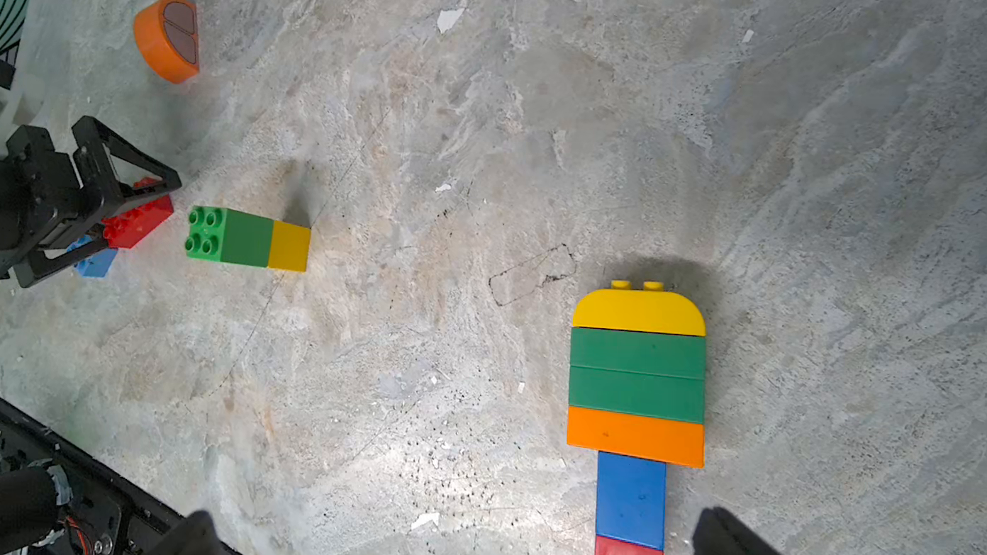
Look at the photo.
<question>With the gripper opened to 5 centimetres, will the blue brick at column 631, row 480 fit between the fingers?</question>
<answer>Yep</answer>
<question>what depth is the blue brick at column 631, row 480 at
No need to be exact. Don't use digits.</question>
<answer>Twenty-four centimetres</answer>
